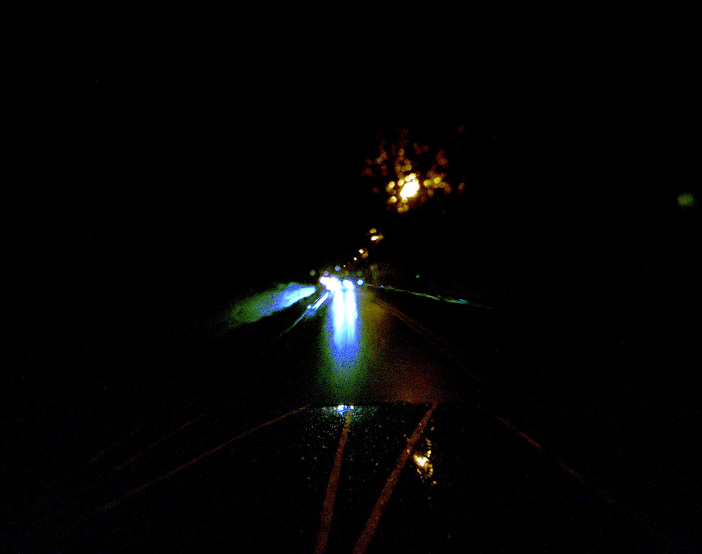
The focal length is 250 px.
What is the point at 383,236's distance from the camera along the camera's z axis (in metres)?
19.3

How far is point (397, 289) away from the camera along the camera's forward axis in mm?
26813

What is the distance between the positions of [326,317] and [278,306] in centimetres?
219

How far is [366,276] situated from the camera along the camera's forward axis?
7483 centimetres

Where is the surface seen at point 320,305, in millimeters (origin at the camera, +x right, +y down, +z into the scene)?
(-2043, 1616, 15668)

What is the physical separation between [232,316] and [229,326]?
377 millimetres

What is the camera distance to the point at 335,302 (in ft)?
55.1

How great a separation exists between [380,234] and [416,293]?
5777mm

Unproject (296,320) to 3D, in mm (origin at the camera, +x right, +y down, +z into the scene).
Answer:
(-2057, 1507, 9001)

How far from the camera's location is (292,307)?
43.0 feet

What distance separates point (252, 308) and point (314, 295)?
13736 mm

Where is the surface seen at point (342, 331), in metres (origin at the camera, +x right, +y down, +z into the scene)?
(-0.30, 1.61, 7.61)

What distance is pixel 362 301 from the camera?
16.1m

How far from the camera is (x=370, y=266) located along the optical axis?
220ft

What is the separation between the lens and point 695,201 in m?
5.08

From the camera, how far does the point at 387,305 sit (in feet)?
44.0

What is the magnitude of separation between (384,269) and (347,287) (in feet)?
43.1
